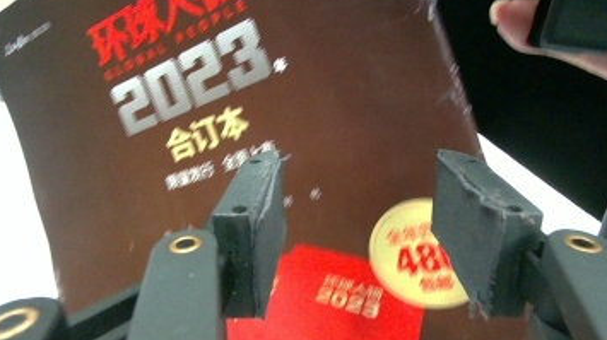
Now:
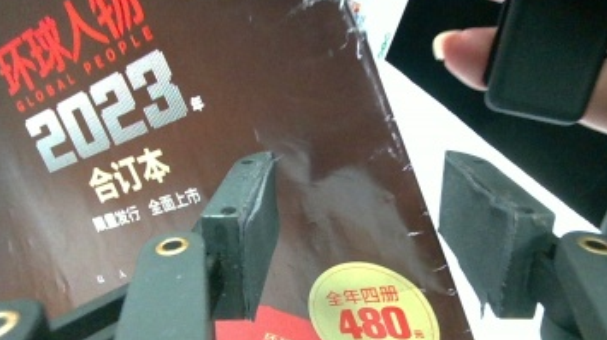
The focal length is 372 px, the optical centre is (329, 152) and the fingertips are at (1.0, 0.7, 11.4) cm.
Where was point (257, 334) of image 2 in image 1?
[318, 276]
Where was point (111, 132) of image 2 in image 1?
[195, 95]
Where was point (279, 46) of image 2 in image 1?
[360, 13]
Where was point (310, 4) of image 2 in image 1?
out of view
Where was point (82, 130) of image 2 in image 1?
[166, 94]
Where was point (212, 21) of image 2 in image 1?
out of view
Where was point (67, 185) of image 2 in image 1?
[145, 146]
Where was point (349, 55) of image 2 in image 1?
[421, 18]
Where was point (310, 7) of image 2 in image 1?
out of view
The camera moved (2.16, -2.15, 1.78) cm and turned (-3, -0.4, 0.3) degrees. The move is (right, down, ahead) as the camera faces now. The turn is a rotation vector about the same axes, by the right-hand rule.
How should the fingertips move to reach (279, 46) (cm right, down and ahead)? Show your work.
Same point in image 1: (360, 13)
Lens distortion: small
Without the rotation = (360, 13) rotated by (3, 0.4, -0.3) degrees = (363, -10)
Shift in x = 363 - 279 = 84 px
Pixels from centre = 363 - 329 = 34 px
Depth = (focal length · move right - pixels from centre · move ahead) / shift = (372 · 2.16 - 34 · 1.78) / 84 = (803.52 - 60.52) / 84 = 743 / 84 = 8.8 cm
Right of the camera = (x - centre x) · depth / focal length = (279 - 329) · 8.8 / 372 = -1.2 cm
Down from the camera = (y - centre y) · depth / focal length = (46 - 152) · 8.8 / 372 = -2.5 cm
From the fingertips = (right, down, depth) - fingertips = (-1.2, -2.5, 8.8) - (1.0, 0.7, 11.4) = (-2.2, -3.2, -2.6) cm
Would the fingertips close on that exact spot? no
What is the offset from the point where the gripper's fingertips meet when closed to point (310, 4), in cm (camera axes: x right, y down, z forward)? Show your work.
Same point in image 1: out of view, so can't triangulate
Estimated depth ≈ 8.7 cm
Right of the camera = (x - centre x) · depth / focal length = (310 - 329) · 8.7 / 372 = -0.4 cm
Down from the camera = (y - centre y) · depth / focal length = (4 - 152) · 8.7 / 372 = -3.5 cm
From the fingertips = (right, down, depth) - fingertips = (-0.4, -3.5, 8.7) - (1.0, 0.7, 11.4) = (-1.4, -4.2, -2.7) cm
Would the fingertips close on that exact spot? no
